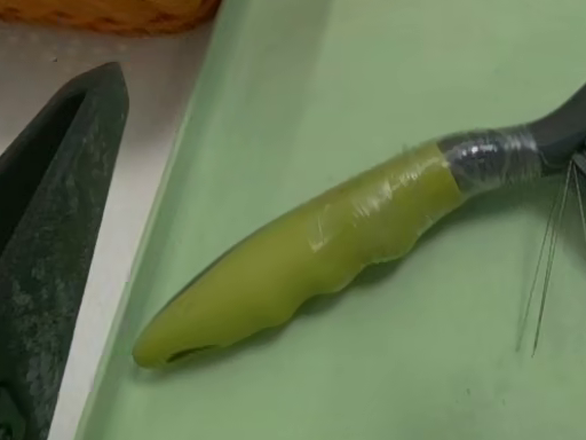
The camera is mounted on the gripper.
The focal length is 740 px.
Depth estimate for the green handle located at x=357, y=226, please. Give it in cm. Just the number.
23.1
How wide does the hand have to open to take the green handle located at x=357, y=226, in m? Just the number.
0.027
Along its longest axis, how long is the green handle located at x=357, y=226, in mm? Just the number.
116
